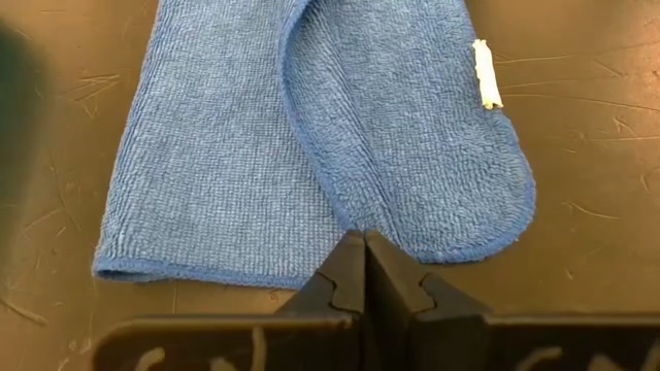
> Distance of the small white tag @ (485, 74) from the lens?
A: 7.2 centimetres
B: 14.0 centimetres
B
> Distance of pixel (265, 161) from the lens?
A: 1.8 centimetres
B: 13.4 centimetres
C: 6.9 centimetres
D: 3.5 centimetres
B
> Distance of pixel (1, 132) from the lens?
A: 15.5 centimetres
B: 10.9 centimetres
A
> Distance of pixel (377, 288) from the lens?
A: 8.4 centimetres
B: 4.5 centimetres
A
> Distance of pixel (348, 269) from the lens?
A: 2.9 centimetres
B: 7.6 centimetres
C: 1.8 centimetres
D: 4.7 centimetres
B
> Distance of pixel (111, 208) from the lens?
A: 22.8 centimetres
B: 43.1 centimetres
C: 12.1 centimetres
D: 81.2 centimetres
C
